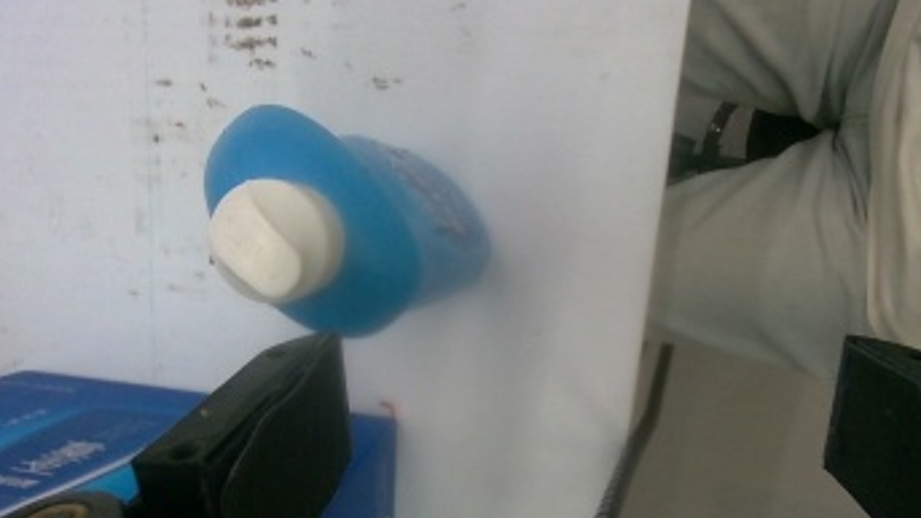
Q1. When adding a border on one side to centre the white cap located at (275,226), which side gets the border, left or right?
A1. Left.

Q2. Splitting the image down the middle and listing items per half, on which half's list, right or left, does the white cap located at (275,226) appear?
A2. Left.

